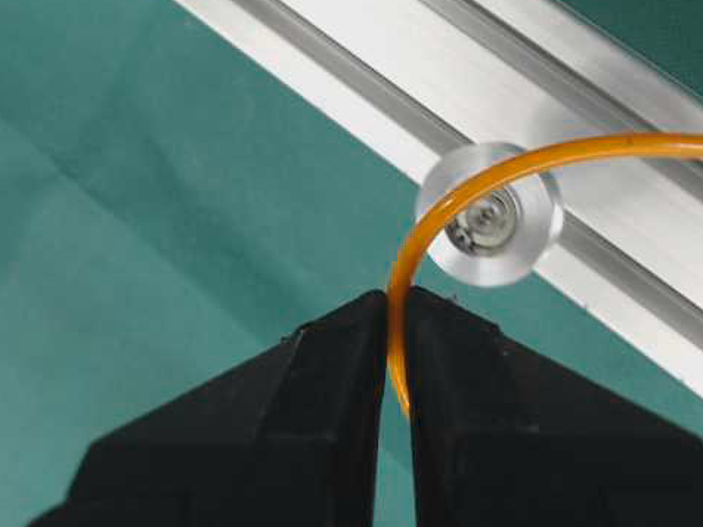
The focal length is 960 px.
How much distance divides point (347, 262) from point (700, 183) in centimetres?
11.3

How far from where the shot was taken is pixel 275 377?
0.10 meters

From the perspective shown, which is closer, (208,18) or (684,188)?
(684,188)

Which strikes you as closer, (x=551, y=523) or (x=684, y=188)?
(x=551, y=523)

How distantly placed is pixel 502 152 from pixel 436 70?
50 millimetres

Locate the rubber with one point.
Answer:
(634, 146)

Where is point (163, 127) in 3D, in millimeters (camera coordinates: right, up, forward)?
(-61, 44, 316)

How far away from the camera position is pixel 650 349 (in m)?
0.24

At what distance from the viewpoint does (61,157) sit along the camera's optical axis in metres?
0.34

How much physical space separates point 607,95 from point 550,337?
0.08 metres

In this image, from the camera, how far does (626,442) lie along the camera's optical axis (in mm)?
82

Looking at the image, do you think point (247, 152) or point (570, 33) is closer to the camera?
point (570, 33)

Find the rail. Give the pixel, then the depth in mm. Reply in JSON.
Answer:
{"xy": [693, 276], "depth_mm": 232}

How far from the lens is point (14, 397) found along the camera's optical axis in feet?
1.21

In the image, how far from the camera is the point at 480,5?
0.24 m

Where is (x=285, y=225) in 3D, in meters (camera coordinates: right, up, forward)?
(-0.021, 0.012, 0.306)

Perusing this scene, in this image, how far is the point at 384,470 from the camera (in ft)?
1.02

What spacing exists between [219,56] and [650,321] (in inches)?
6.11

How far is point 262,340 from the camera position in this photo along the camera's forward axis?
0.32 metres
